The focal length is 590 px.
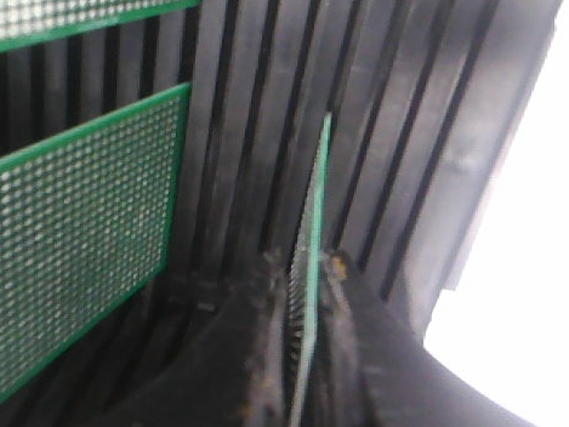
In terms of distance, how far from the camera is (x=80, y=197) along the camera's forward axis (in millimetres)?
130

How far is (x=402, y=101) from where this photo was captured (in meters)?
0.143

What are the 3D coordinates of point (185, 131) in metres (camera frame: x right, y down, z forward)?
(-0.026, -0.022, 0.157)

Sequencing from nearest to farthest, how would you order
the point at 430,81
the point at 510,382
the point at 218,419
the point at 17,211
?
1. the point at 218,419
2. the point at 17,211
3. the point at 430,81
4. the point at 510,382

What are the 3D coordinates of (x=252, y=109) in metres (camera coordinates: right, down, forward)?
(-0.008, -0.026, 0.150)

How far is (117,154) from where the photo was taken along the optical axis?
0.135 m

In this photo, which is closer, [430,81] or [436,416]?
[436,416]

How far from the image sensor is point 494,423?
6.5 cm

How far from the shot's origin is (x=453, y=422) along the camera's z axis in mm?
65

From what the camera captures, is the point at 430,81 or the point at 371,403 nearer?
the point at 371,403

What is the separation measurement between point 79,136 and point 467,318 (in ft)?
0.462

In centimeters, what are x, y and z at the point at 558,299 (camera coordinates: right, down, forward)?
(8.9, 2.7, 19.6)

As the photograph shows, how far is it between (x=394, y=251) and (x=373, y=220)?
0.040ft

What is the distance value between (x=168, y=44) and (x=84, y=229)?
48 millimetres

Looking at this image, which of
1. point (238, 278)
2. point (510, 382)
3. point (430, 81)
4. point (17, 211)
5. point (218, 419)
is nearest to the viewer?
point (218, 419)

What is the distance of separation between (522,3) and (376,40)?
0.032m

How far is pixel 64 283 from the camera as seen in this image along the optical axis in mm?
139

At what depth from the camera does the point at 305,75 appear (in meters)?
0.145

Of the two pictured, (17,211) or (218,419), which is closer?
(218,419)

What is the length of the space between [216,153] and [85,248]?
0.136 ft

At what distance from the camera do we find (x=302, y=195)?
161mm

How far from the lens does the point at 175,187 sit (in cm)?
16.5

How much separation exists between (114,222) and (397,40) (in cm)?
8.1
